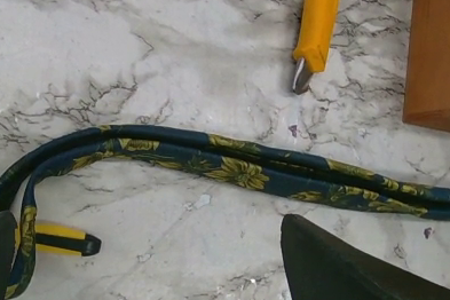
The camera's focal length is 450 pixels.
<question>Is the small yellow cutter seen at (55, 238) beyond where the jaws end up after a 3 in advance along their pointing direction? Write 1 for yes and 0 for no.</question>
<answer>0</answer>
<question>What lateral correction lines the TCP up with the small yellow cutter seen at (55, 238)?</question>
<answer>Left 5.8 cm</answer>
